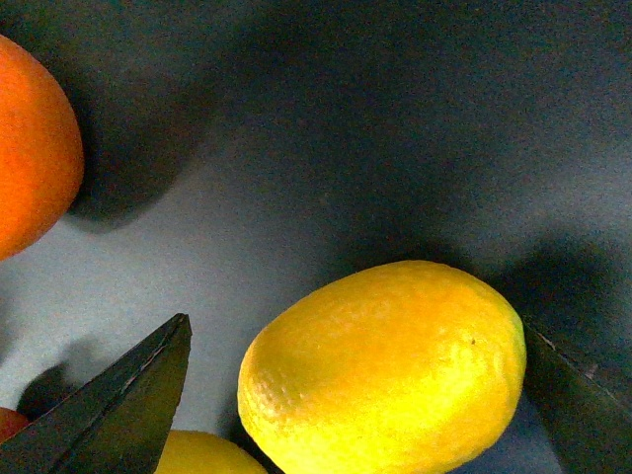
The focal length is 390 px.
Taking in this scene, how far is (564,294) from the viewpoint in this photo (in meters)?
0.107

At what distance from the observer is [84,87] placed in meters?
0.171

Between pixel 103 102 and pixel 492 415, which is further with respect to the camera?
pixel 103 102

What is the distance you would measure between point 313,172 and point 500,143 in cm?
5.7

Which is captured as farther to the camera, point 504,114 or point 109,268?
point 109,268

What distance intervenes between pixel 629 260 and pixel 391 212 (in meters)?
0.063

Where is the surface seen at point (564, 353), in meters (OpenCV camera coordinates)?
(0.052, 0.023, 0.082)

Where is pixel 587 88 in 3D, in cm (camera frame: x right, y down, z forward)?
(7.0, -4.0, 10.0)

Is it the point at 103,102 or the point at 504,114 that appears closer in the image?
the point at 504,114

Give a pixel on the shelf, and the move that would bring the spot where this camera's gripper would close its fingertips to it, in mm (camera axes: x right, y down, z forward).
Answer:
(347,149), offset (2, -52, 27)

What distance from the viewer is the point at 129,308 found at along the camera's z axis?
0.174 meters

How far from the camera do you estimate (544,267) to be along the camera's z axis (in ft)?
0.355

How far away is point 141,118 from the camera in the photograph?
160 millimetres

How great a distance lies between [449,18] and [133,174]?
0.132 metres

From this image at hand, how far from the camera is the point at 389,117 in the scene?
12.1 centimetres

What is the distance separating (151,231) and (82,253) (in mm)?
45

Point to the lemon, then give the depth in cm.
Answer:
(384, 364), 8.3 cm

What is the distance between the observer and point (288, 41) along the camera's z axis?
13.1cm

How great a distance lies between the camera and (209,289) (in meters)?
0.155
